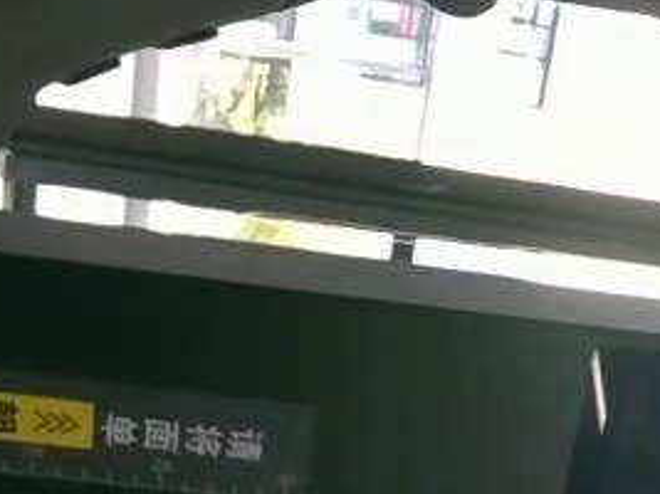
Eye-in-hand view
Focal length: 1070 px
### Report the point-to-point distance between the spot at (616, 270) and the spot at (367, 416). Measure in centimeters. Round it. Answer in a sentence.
Going straight from the spot at (616, 270) to the spot at (367, 416) covers 176cm.

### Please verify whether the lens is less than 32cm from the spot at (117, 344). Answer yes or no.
no

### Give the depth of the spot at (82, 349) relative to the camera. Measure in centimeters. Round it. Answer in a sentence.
The estimated depth of the spot at (82, 349) from the camera is 41cm.

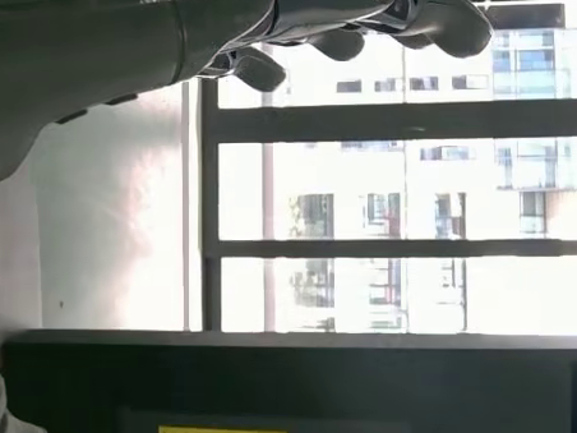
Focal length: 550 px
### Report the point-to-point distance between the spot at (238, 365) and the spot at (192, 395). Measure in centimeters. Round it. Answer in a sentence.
Going straight from the spot at (238, 365) to the spot at (192, 395) covers 4cm.

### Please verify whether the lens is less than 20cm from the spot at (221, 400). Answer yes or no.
no

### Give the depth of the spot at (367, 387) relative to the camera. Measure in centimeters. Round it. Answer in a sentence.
The estimated depth of the spot at (367, 387) from the camera is 35cm.

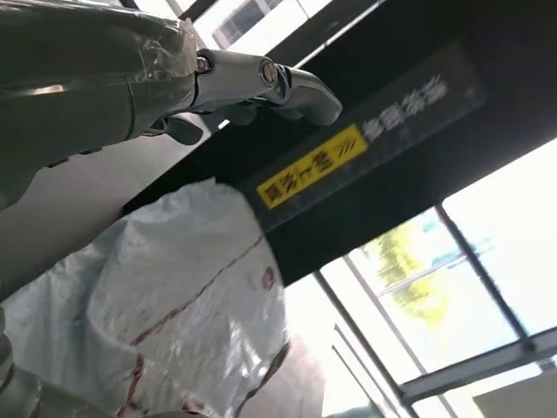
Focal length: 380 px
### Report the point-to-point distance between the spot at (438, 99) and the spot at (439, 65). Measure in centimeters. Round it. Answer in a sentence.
Going straight from the spot at (438, 99) to the spot at (439, 65) covers 2cm.

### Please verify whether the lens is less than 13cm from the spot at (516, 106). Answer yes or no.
no

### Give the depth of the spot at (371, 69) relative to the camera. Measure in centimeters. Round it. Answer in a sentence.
The estimated depth of the spot at (371, 69) from the camera is 25cm.

